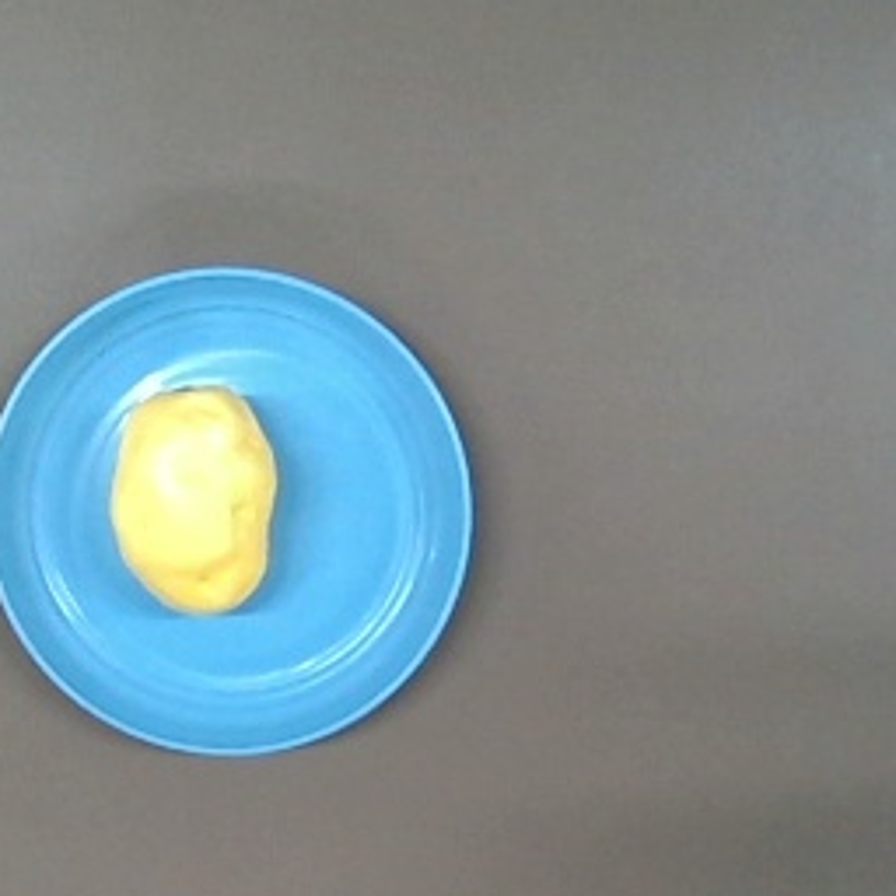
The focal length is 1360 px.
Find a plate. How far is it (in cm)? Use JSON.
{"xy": [351, 610], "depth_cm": 57.7}
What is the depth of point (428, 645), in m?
0.570
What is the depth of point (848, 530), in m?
0.576
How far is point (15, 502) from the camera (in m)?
0.562
